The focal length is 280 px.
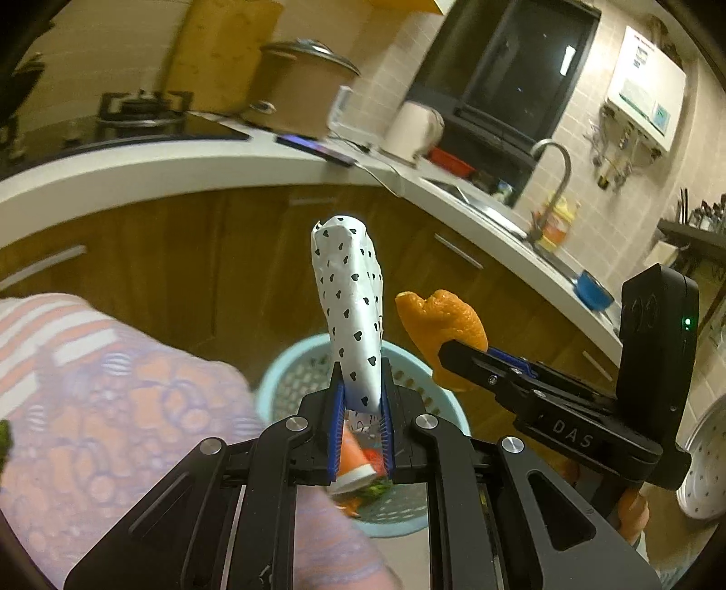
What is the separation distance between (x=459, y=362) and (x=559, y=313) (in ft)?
1.914

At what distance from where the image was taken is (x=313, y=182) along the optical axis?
47.7 cm

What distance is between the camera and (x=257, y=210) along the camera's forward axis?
0.436 metres

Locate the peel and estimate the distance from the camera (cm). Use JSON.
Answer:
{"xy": [442, 324], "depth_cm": 16.1}

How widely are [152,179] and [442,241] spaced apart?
619 millimetres

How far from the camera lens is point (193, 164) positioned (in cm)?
27.0

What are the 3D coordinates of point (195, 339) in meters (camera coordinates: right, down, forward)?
(-0.342, 0.079, 0.493)

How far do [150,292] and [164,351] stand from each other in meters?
0.215

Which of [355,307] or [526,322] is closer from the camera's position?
[355,307]

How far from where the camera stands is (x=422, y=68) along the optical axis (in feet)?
3.374

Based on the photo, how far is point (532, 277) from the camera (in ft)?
1.852

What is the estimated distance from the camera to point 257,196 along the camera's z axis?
41.2 cm

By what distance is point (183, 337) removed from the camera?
0.463 m

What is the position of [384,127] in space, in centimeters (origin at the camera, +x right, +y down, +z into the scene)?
(10.3, -82.3, 114.0)

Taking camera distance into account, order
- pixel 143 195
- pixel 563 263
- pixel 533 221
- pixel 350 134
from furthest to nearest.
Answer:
1. pixel 350 134
2. pixel 563 263
3. pixel 533 221
4. pixel 143 195

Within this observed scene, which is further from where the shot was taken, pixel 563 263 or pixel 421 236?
pixel 563 263

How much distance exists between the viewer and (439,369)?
6.80 inches

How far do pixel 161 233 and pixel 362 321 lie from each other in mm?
351
